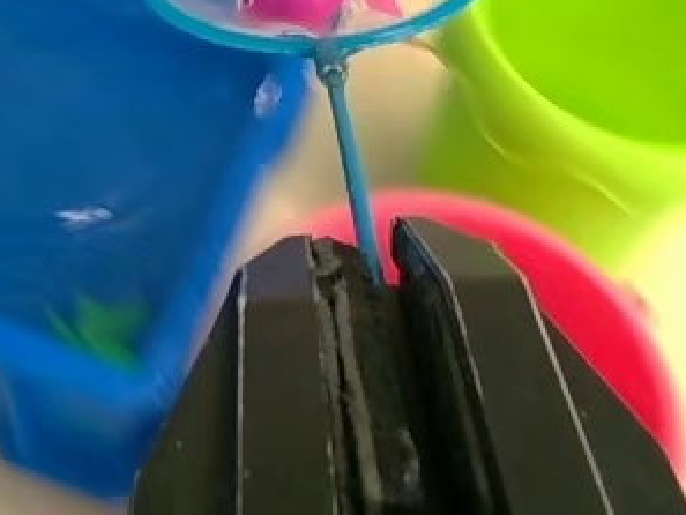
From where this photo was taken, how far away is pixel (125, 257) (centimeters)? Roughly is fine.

In this image, the depth of pixel (125, 257) is roughly 28 cm.

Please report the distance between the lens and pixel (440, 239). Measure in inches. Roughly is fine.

Pixel (440, 239) appears at a camera distance of 3 in.

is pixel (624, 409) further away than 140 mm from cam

no

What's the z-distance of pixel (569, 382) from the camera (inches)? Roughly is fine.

The estimated depth of pixel (569, 382) from the camera is 3 in.

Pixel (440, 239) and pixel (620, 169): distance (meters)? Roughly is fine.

The direct distance between pixel (440, 239) and pixel (620, 169) works out to 0.20 m.

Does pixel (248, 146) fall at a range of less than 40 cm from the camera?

yes

